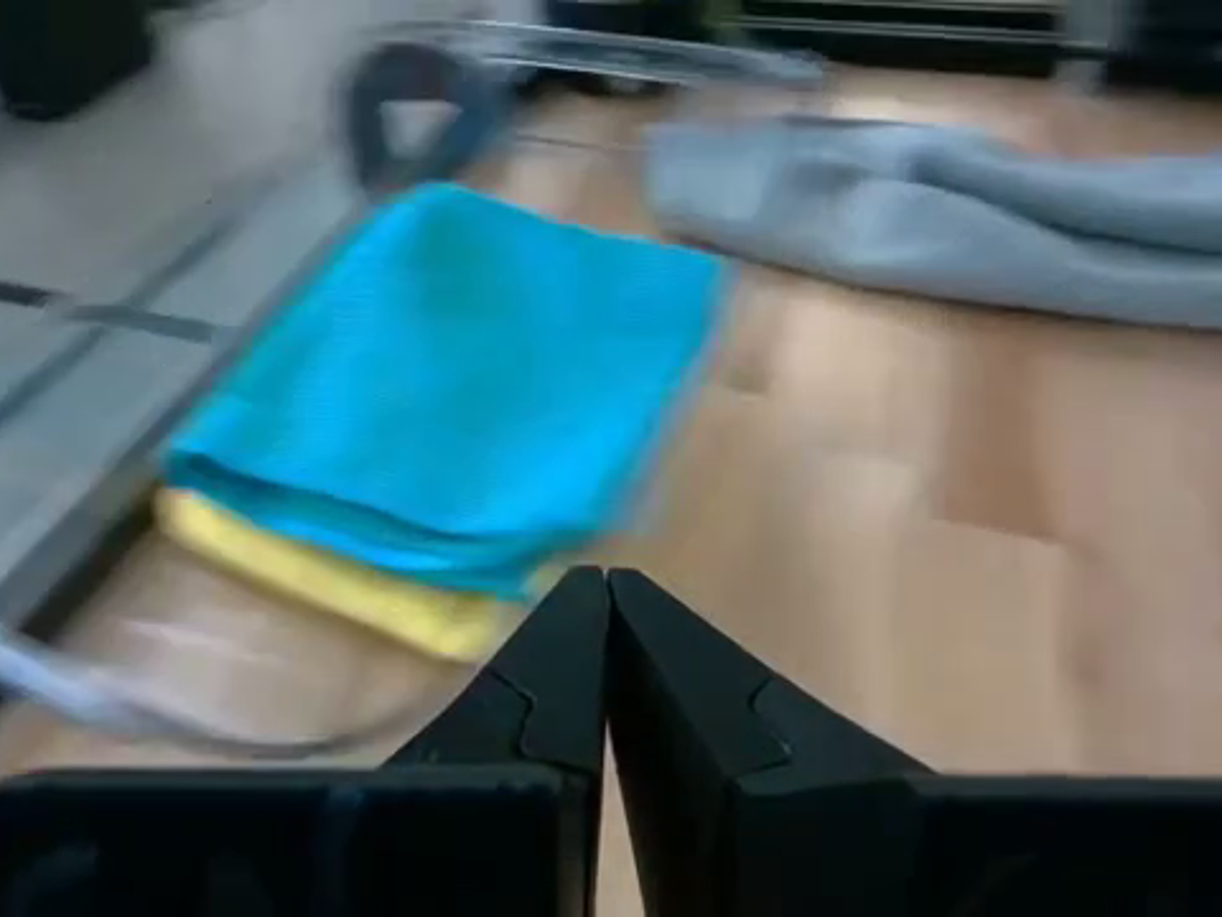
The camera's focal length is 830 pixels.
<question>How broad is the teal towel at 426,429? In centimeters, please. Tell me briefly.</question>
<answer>The teal towel at 426,429 has a width of 12.6 centimeters.</answer>
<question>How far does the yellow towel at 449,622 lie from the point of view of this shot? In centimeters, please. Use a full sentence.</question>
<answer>The yellow towel at 449,622 appears at a camera distance of 23.1 centimeters.</answer>
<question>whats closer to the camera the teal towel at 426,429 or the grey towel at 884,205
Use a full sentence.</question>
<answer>From the camera's viewpoint, the closer of the teal towel at 426,429 and the grey towel at 884,205 is the teal towel.</answer>
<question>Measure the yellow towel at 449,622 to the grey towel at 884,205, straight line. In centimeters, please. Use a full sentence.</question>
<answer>The distance of the yellow towel at 449,622 from the grey towel at 884,205 is about 26.8 centimeters.</answer>
